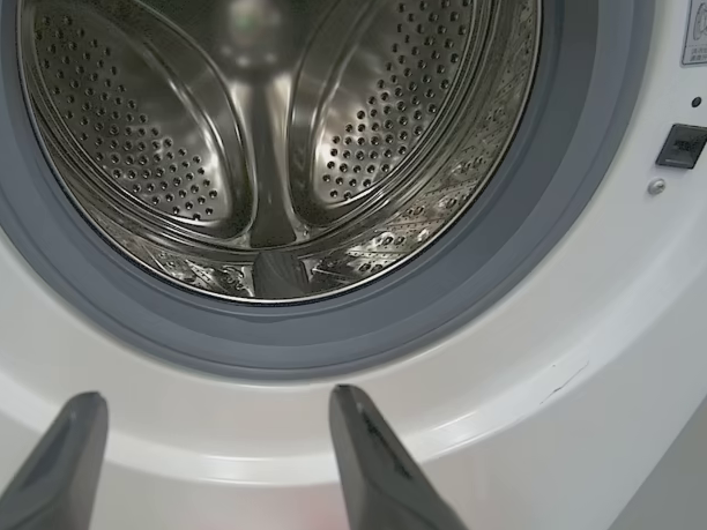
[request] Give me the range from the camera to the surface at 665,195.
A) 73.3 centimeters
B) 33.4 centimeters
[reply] B
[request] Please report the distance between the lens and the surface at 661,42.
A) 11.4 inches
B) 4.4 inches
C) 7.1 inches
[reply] A
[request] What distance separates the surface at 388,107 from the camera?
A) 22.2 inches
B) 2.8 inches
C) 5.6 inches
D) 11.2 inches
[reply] A
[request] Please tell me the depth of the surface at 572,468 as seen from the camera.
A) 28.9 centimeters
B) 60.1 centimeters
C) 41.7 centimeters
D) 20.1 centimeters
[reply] C
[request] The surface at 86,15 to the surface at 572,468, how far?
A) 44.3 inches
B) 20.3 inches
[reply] B
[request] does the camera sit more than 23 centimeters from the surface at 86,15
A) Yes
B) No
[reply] A
